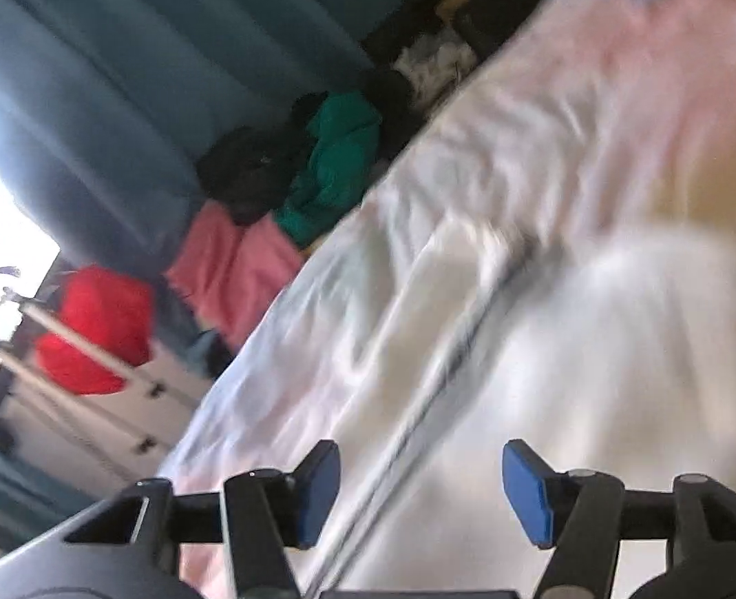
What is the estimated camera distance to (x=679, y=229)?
0.749ft

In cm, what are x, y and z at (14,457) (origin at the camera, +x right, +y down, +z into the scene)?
(-124.6, 50.9, 141.5)

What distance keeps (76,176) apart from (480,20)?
3.419 feet

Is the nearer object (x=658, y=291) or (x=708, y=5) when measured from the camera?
(x=658, y=291)

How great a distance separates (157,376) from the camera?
1.201m

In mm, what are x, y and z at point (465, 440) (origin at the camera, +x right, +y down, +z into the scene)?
(50, 73, 255)

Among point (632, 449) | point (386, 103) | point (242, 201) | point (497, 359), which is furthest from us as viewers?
point (242, 201)

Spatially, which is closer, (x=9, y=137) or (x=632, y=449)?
(x=632, y=449)

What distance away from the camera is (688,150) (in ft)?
0.820

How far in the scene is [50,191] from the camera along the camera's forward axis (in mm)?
1166

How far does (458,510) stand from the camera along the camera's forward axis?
23.2cm

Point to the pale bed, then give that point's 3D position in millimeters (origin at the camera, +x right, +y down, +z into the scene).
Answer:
(719, 75), at (229, -157, 262)

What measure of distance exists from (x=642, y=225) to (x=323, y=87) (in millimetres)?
1192

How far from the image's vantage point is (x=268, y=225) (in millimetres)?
1064

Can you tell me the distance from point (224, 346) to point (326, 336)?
32.01 inches

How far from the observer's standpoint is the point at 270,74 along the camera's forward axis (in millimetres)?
1240

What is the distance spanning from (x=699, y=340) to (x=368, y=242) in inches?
11.66

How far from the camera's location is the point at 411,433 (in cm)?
28.5
